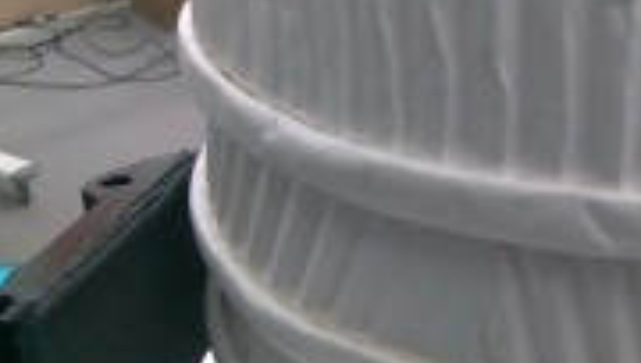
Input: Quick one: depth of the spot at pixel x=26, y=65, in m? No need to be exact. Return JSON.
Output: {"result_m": 2.55}
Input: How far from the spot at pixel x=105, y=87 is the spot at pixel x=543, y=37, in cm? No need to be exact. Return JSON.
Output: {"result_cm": 246}
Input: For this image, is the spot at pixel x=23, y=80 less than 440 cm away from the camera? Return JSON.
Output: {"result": true}
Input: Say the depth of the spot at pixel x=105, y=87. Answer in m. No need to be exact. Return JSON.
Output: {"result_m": 2.40}
